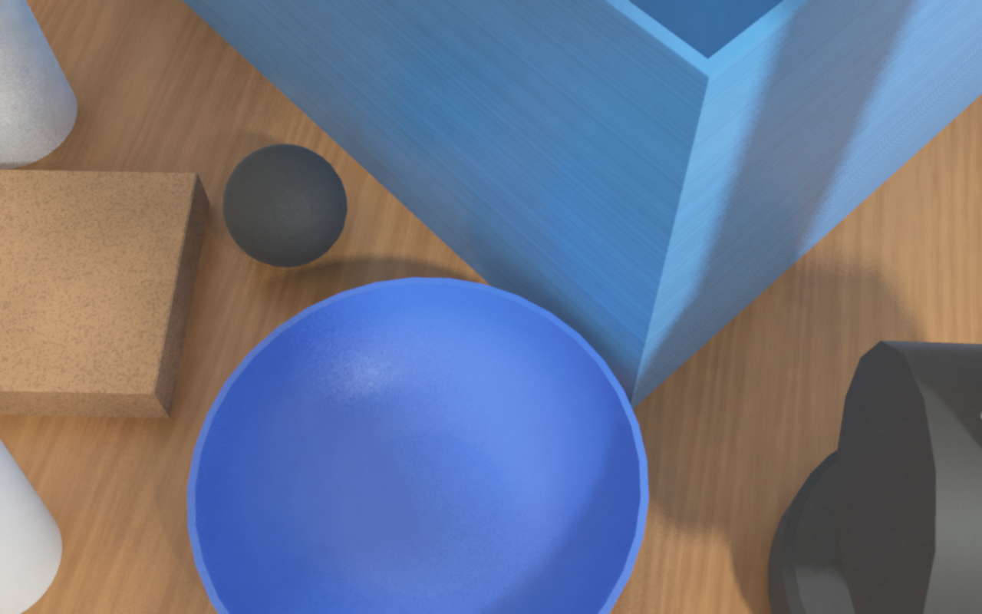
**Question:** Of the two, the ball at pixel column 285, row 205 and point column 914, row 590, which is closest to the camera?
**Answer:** point column 914, row 590

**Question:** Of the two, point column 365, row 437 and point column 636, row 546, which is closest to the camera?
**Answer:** point column 636, row 546

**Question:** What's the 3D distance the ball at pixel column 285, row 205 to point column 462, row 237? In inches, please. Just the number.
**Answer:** 3.3

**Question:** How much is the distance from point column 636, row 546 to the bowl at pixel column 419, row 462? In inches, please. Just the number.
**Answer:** 4.3

